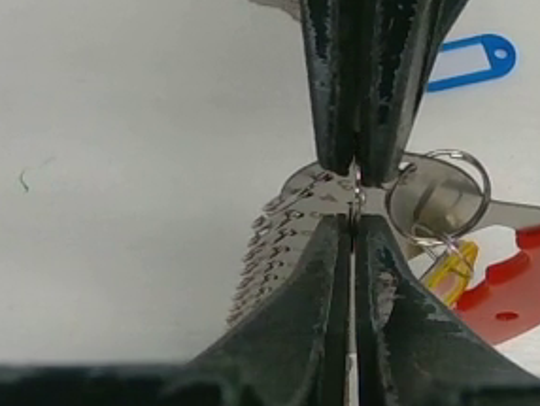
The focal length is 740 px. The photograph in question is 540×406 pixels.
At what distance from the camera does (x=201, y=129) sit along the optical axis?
314 mm

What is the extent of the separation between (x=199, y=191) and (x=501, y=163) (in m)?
0.122

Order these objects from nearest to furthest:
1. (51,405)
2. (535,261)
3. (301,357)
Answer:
(51,405) → (301,357) → (535,261)

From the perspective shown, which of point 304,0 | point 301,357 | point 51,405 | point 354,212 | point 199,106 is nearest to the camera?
point 51,405

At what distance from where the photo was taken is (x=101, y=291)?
11.60 inches

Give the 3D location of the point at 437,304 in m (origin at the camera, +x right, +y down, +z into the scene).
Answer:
(0.022, 0.013, 0.097)

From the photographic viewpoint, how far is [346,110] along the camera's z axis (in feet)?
0.399

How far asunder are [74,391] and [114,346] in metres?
0.259

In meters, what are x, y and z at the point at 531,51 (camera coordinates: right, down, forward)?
(0.114, -0.065, 0.306)

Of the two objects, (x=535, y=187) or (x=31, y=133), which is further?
(x=31, y=133)

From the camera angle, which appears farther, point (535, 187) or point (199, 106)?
point (199, 106)

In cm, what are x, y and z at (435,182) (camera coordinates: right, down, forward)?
(3.4, -0.4, 15.0)

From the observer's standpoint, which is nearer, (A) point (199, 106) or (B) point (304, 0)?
(B) point (304, 0)

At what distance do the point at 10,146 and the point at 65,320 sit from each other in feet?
0.267

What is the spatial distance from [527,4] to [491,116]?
0.198 feet

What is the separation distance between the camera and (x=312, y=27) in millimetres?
111

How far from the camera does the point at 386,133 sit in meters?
0.121

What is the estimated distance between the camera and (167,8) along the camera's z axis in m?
0.339

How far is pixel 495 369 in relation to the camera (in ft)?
0.247

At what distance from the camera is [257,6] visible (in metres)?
0.333

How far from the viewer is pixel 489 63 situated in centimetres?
30.6

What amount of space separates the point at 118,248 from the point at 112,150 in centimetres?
4.3

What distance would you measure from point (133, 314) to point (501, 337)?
0.455 ft
